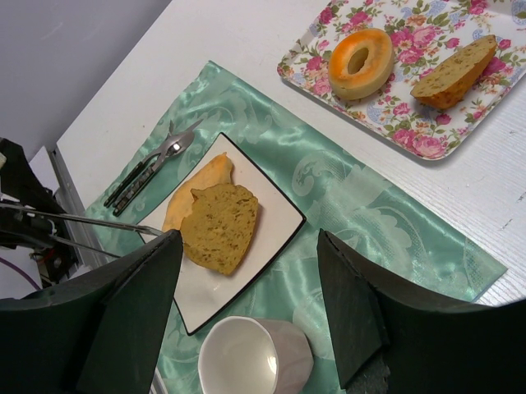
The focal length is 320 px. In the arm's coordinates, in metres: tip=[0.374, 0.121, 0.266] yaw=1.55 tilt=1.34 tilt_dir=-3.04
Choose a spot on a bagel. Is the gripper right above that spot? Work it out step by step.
Bagel: pixel (362, 59)
Where the gripper would land: (357, 299)
Gap right in the picture ≈ 0.046 m
Gap up in the picture ≈ 0.305 m
Picture right, in the arm's axes = (cos(yaw), sin(yaw)) = (cos(1.55), sin(1.55)) = (0.021, 1.000)
Picture up, in the arm's axes = (-sin(yaw), cos(yaw)) = (-1.000, 0.021)
Move = gap right * picture right + gap up * picture up = 0.046 * (0.021, 1.000) + 0.305 * (-1.000, 0.021) = (-0.304, 0.052) m
Goal = tip + move = (0.374, 0.121) + (-0.304, 0.052) = (0.070, 0.173) m
Length of the move = sqrt((-0.304)^2 + 0.052^2) = 0.308 m
Lined up (within 0.02 m)? 0.308 >= 0.02, so no
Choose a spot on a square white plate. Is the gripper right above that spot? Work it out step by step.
Square white plate: pixel (203, 290)
Where the gripper would land: (357, 299)
Gap right in the picture ≈ -0.200 m
Gap up in the picture ≈ 0.019 m
Picture right, in the arm's axes = (cos(yaw), sin(yaw)) = (cos(1.55), sin(1.55)) = (0.021, 1.000)
Picture up, in the arm's axes = (-sin(yaw), cos(yaw)) = (-1.000, 0.021)
Move = gap right * picture right + gap up * picture up = -0.200 * (0.021, 1.000) + 0.019 * (-1.000, 0.021) = (-0.023, -0.200) m
Goal = tip + move = (0.374, 0.121) + (-0.023, -0.200) = (0.351, -0.079) m
Length of the move = sqrt((-0.023)^2 + (-0.200)^2) = 0.201 m
Lined up (within 0.02 m)? 0.201 >= 0.02, so no
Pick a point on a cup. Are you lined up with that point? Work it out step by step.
Cup: pixel (255, 356)
Where the gripper would land: (357, 299)
Gap right in the picture ≈ -0.103 m
Gap up in the picture ≈ -0.058 m
Picture right, in the arm's axes = (cos(yaw), sin(yaw)) = (cos(1.55), sin(1.55)) = (0.021, 1.000)
Picture up, in the arm's axes = (-sin(yaw), cos(yaw)) = (-1.000, 0.021)
Move = gap right * picture right + gap up * picture up = -0.103 * (0.021, 1.000) + (-0.058) * (-1.000, 0.021) = (0.056, -0.104) m
Goal = tip + move = (0.374, 0.121) + (0.056, -0.104) = (0.430, 0.017) m
Length of the move = sqrt(0.056^2 + (-0.104)^2) = 0.118 m
Lined up (within 0.02 m)? 0.118 >= 0.02, so no
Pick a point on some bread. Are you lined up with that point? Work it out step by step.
Bread: pixel (442, 88)
Where the gripper would land: (357, 299)
Gap right in the picture ≈ 0.123 m
Gap up in the picture ≈ 0.208 m
Picture right, in the arm's axes = (cos(yaw), sin(yaw)) = (cos(1.55), sin(1.55)) = (0.021, 1.000)
Picture up, in the arm's axes = (-sin(yaw), cos(yaw)) = (-1.000, 0.021)
Move = gap right * picture right + gap up * picture up = 0.123 * (0.021, 1.000) + 0.208 * (-1.000, 0.021) = (-0.205, 0.127) m
Goal = tip + move = (0.374, 0.121) + (-0.205, 0.127) = (0.169, 0.248) m
Length of the move = sqrt((-0.205)^2 + 0.127^2) = 0.241 m
Lined up (within 0.02 m)? 0.241 >= 0.02, so no
